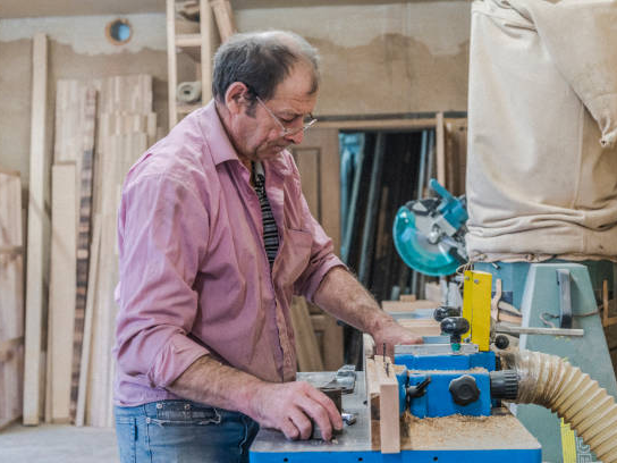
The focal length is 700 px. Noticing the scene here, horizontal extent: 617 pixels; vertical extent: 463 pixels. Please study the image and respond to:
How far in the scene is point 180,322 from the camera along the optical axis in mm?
1324

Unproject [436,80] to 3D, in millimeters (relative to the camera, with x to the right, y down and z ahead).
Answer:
(884, -1049, 4873)

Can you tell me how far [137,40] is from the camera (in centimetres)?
500

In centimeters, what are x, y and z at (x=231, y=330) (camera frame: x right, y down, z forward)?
(-16, 21, 147)

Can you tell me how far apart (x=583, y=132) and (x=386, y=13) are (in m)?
3.02

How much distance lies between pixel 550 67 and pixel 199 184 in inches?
50.6

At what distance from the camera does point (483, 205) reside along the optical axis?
7.65ft

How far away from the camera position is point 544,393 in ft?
4.47

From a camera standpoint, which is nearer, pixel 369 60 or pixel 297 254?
pixel 297 254

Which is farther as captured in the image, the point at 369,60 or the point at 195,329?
the point at 369,60

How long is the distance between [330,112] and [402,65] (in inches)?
23.4

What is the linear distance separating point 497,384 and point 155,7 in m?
4.21

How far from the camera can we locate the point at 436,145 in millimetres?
4912

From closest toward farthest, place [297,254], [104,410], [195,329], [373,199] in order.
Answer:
1. [195,329]
2. [297,254]
3. [104,410]
4. [373,199]

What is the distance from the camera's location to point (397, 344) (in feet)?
5.34

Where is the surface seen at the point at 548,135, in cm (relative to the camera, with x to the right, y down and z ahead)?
(74, -29, 216)

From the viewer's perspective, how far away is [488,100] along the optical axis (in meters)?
2.30

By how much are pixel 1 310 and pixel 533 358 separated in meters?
4.01

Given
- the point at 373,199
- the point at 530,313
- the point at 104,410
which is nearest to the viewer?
the point at 530,313

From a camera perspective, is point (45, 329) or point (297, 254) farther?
point (45, 329)

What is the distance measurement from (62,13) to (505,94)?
12.1 feet

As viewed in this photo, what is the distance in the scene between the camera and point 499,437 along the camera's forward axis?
118 cm

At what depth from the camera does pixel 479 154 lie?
2.31m
